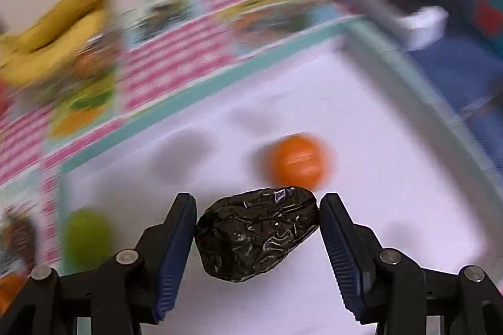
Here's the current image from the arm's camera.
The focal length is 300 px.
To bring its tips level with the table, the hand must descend 6.7 cm.
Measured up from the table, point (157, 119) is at 1.9 cm.
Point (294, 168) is 3.0 cm above the table.
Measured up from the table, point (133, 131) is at 2.0 cm.
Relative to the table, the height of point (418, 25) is 2.1 cm.
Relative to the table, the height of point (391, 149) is 0.0 cm.
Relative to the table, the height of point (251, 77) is 1.6 cm.
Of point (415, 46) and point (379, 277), point (415, 46) is lower.
